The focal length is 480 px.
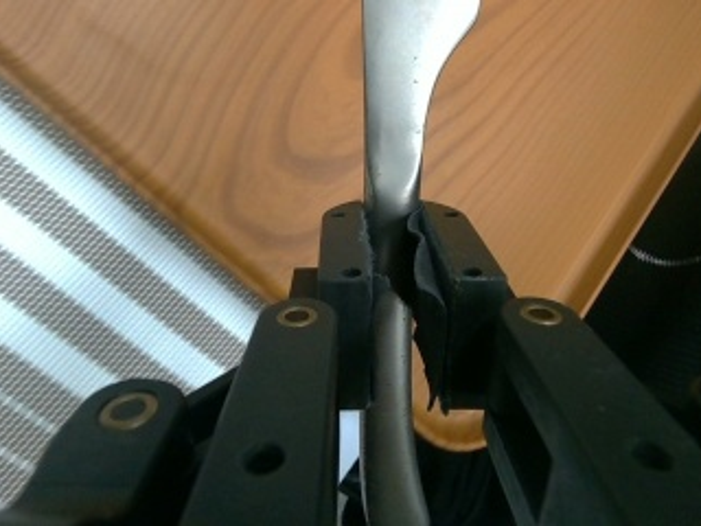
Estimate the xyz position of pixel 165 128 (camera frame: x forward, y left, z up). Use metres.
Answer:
(0.160, 0.062, 0.045)

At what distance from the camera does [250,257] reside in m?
0.172

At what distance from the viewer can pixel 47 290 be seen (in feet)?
0.493

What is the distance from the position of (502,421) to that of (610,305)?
0.236m

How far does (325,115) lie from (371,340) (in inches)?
4.68

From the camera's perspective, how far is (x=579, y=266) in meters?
0.231

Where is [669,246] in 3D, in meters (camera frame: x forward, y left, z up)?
(0.273, -0.186, 0.010)

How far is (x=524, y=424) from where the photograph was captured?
0.242 ft

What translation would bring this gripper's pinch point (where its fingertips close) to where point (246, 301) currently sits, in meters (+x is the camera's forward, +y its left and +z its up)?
(0.062, 0.049, -0.012)

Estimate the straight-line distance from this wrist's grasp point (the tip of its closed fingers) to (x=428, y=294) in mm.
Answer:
26

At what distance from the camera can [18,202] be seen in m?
0.147

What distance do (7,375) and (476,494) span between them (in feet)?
0.624

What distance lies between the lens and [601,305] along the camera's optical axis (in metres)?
0.278

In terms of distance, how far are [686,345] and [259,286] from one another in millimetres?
221

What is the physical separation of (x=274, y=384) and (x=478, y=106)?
18.2cm

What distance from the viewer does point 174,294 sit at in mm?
164

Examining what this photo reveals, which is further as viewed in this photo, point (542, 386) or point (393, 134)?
point (393, 134)

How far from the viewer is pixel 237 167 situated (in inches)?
6.69

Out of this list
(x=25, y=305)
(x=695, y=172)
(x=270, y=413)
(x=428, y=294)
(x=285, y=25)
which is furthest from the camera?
(x=695, y=172)

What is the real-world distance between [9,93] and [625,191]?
0.869 ft

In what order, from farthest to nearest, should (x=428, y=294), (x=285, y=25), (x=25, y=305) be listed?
(x=285, y=25) → (x=25, y=305) → (x=428, y=294)

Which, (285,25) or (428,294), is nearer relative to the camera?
(428,294)

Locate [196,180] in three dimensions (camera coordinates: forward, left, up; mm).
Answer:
(164, 53, 28)

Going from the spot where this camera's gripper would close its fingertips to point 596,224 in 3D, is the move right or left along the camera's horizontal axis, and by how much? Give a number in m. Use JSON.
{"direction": "right", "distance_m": 0.112}

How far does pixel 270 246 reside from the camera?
175 millimetres

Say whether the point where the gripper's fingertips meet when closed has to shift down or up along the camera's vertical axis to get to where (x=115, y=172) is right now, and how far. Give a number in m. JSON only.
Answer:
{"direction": "up", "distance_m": 0.031}

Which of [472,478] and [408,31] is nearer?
[408,31]
